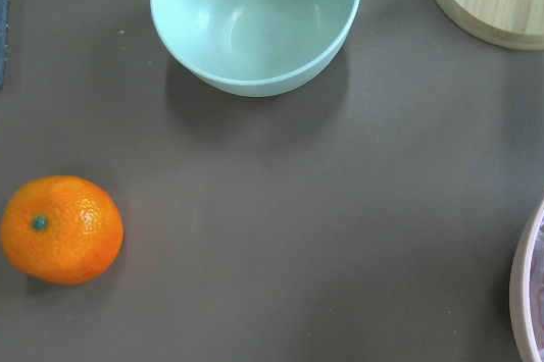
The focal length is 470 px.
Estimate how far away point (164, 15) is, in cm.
30.8
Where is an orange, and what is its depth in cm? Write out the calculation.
Location: (62, 230)
Edge pixels: (45, 279), (79, 179)
Span in the image = √((79 − 45)² + (279 − 179)²) = 106 px
Physical span ≈ 6.6 cm
Distance = focal length × physical span / span in the image = 470 × 6.6 / 106 = 29.3 cm
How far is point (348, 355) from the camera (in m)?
0.313
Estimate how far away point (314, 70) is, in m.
0.302
